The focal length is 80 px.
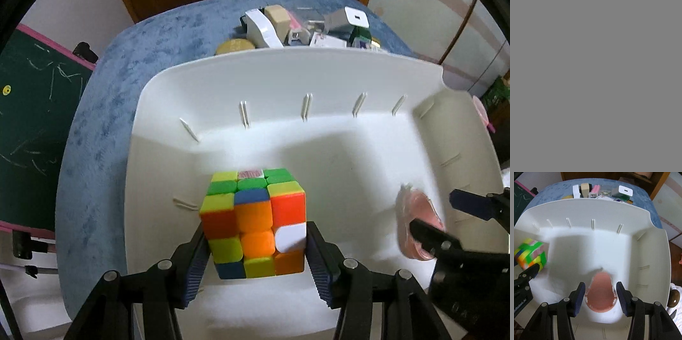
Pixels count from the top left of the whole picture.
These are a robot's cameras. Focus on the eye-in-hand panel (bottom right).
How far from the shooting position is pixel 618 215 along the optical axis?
12.8 centimetres

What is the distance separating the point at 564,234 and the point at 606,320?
218 millimetres

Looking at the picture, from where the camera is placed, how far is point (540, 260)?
12.8 cm

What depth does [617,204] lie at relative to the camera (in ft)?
0.346

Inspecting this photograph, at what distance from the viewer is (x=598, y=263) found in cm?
16.0

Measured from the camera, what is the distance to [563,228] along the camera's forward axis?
182mm

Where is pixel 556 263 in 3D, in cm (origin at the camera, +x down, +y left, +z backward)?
(1.4, 9.1, -15.9)

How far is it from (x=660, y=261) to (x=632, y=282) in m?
0.076

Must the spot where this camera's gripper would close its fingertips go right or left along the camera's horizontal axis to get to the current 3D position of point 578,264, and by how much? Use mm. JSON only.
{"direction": "left", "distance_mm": 46}

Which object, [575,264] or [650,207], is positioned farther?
[650,207]

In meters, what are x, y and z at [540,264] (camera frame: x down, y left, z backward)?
(0.014, 0.115, -0.128)

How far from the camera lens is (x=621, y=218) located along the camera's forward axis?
13.2 centimetres

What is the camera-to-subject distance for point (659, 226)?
197mm

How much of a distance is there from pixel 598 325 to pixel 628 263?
151 millimetres

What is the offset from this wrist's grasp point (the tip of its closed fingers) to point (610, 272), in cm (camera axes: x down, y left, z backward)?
(-1.6, -1.9, -3.0)

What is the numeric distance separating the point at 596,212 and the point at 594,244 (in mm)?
68

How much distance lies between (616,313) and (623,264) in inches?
4.19

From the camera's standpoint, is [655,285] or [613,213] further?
[613,213]

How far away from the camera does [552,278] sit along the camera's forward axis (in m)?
0.149

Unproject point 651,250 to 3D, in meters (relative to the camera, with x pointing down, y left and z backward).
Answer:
(-0.012, -0.098, -0.123)

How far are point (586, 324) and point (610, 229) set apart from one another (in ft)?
0.710

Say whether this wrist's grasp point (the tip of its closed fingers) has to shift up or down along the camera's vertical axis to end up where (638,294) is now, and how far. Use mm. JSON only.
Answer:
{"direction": "down", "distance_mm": 29}

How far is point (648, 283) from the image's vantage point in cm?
11.4

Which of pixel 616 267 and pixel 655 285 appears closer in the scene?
pixel 655 285

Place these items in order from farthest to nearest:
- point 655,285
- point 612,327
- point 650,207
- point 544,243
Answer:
point 650,207 > point 544,243 > point 612,327 > point 655,285

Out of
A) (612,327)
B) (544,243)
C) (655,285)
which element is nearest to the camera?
(655,285)

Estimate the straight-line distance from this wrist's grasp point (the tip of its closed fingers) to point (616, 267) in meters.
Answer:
0.052
